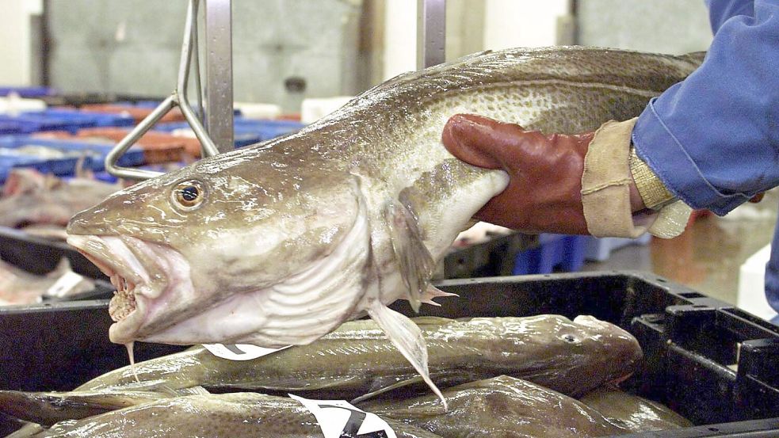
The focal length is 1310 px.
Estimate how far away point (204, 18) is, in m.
1.800
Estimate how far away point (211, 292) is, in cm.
135.4
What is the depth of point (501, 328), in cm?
167.8
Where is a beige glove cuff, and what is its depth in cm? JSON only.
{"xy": [616, 190], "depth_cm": 143.3}
